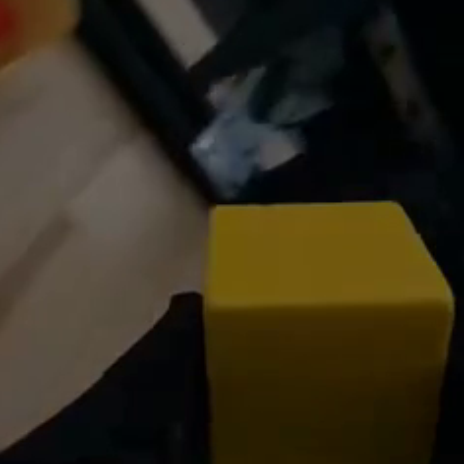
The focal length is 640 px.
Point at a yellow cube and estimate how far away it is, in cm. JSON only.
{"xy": [329, 297], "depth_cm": 7.8}
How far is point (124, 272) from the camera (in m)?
0.394
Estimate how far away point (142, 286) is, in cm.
40.2
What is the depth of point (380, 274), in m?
0.083
